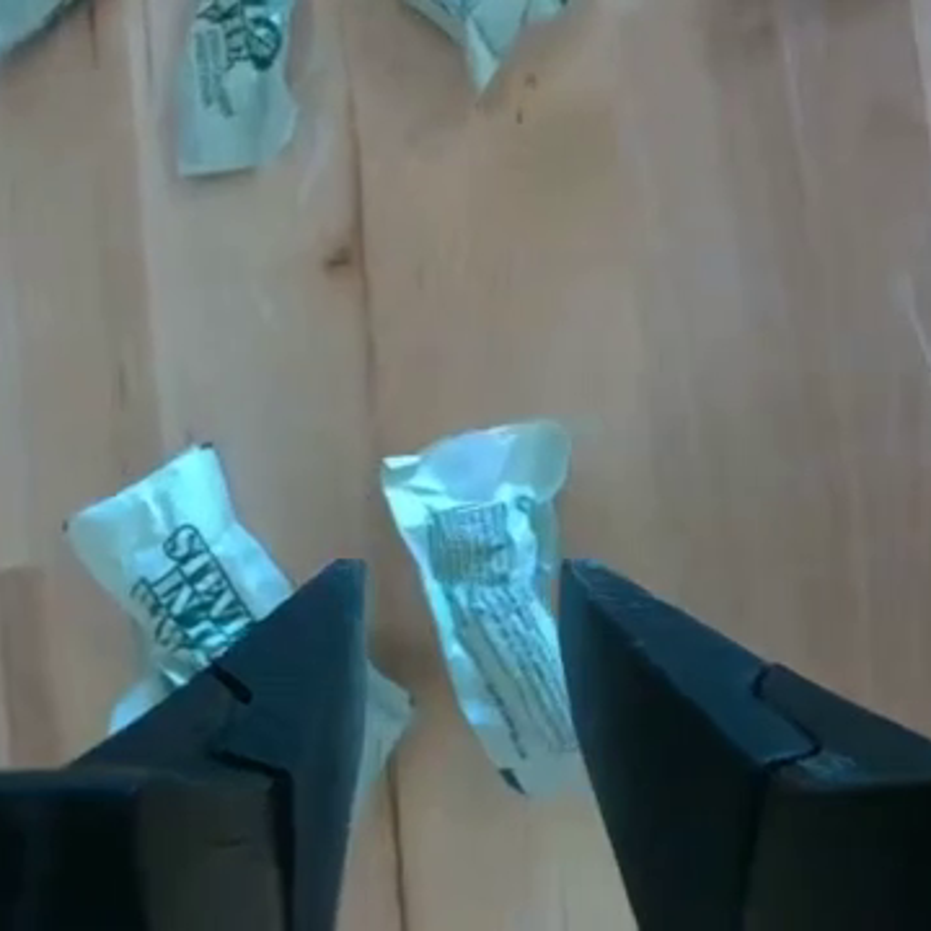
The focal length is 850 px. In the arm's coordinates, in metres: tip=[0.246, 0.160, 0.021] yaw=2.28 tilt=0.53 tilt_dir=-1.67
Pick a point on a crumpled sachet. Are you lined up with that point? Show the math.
Crumpled sachet: at (482, 621)
Spot straight below the gripper: (520, 585)
Gap right in the image ≈ -0.005 m
Gap up in the image ≈ -0.006 m
Image right, in the arm's axes = (cos(yaw), sin(yaw)) = (cos(2.28), sin(2.28)) = (-0.651, 0.759)
Image up, in the arm's axes = (-sin(yaw), cos(yaw)) = (-0.759, -0.651)
Move = gap right · image right + gap up · image up = -0.005 · (-0.651, 0.759) + (-0.006) · (-0.759, -0.651) = (0.008, 0.000) m
Goal = tip + move = (0.246, 0.160) + (0.008, 0.000) = (0.254, 0.160) m
Length of the move = √(0.008² + 0.000²) = 0.008 m
Lined up (within 0.02 m)? 0.008 < 0.02, so yes
